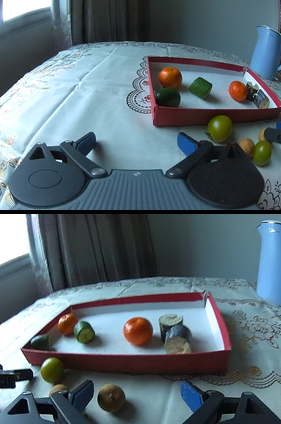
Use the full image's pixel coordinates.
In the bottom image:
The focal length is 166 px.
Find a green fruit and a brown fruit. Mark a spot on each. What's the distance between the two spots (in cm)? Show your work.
Green fruit: pixel (52, 370), depth ≈ 18.8 cm
Brown fruit: pixel (111, 397), depth ≈ 14.7 cm
Difference across the image ≈ 8.4 cm
Depth difference = 18.8 - 14.7 = 4.1 cm
Distance = sqrt(difference across the image^2 + depth difference^2) = sqrt(8.4^2 + 4.1^2) = 9.3 cm
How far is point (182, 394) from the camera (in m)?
0.121
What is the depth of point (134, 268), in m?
1.189
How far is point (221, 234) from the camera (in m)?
0.769
